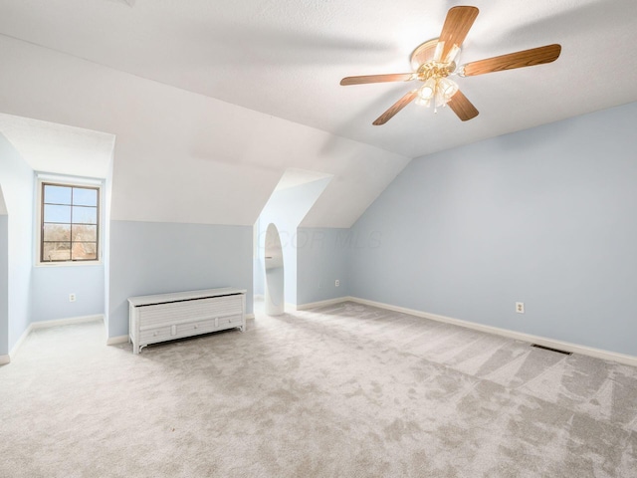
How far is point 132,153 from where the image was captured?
2766 mm

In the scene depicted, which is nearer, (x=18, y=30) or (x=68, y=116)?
(x=18, y=30)

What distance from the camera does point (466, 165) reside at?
388 cm

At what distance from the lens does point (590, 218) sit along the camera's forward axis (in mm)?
2947

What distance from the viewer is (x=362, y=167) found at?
168 inches

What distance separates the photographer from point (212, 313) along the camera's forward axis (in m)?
3.50

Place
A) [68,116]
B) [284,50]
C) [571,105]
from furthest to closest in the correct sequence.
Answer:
[571,105], [68,116], [284,50]

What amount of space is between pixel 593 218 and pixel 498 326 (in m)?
1.53

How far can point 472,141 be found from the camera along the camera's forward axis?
377cm

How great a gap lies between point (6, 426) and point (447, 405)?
2.90 meters

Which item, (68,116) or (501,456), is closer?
(501,456)

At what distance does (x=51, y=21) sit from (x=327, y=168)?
2.87 m

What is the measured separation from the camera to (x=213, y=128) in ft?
9.34

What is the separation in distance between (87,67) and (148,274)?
221 centimetres

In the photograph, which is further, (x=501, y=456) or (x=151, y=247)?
(x=151, y=247)

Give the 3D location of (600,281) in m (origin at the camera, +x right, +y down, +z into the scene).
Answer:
(2.78, 0.42, 2.88)

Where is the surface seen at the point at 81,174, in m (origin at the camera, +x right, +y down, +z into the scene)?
(-3.37, -0.91, 4.16)

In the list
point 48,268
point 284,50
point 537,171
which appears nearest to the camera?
point 284,50

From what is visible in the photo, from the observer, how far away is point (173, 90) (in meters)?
2.42

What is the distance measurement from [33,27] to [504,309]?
480 cm

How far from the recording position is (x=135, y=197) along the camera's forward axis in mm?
3174

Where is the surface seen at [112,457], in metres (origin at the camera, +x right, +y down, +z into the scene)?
(-1.12, 1.19, 1.59)

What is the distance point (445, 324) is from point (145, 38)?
4.32 meters
